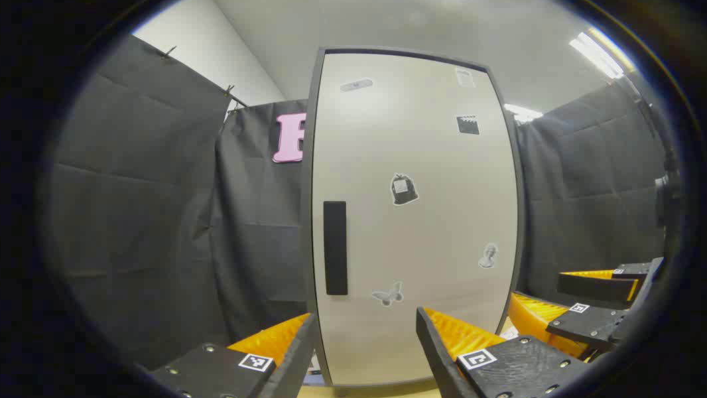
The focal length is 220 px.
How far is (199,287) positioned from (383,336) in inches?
44.69

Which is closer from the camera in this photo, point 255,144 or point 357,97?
point 357,97

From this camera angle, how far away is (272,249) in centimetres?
112.4

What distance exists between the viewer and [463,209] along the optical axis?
36.1 centimetres

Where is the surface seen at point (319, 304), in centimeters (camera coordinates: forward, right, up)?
(33.9, -6.3, -21.6)

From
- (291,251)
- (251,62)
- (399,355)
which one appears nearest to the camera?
(399,355)

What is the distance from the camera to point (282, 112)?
139.2cm

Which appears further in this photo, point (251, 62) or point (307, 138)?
point (251, 62)

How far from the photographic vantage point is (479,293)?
341 mm

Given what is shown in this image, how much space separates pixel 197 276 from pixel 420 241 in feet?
4.032

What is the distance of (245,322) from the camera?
102.1 centimetres

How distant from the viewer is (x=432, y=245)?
352mm

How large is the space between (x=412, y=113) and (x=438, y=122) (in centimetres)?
5.7

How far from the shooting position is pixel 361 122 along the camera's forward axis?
37.7cm

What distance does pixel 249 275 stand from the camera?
1.085 meters

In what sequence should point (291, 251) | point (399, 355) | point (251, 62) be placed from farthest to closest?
point (251, 62) → point (291, 251) → point (399, 355)

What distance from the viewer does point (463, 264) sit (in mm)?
347

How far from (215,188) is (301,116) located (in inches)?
31.49

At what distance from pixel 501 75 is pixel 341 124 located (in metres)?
2.720

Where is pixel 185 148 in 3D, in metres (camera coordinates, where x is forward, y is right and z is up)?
(0.931, -0.994, 0.344)

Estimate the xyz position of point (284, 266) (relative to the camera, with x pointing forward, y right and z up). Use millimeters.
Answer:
(1106, -396, -436)

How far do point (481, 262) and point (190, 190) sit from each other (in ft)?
4.487
